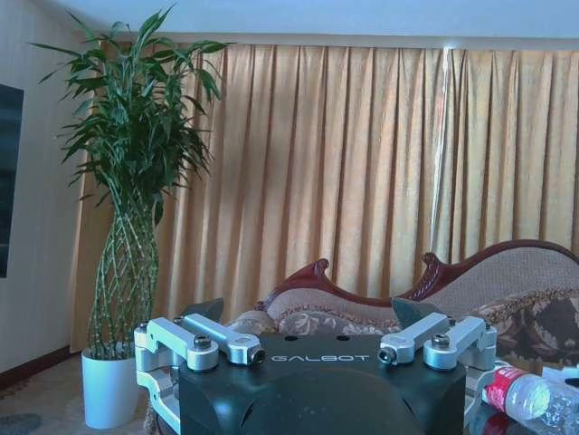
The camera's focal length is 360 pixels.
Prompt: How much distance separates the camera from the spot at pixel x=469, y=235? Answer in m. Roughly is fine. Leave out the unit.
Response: 2.4

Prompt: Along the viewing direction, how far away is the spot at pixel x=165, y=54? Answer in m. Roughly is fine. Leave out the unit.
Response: 2.0

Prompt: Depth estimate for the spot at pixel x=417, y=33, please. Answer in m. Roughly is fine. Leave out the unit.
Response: 2.1

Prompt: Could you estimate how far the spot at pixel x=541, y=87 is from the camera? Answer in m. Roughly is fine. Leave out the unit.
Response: 2.4

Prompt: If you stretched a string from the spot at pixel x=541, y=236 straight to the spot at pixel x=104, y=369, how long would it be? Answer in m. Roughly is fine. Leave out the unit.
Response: 2.7

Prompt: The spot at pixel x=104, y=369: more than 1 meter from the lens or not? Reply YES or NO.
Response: YES

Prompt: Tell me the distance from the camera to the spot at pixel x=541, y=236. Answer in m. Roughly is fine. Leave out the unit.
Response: 2.3

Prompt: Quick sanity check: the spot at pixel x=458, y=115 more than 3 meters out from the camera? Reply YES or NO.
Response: NO

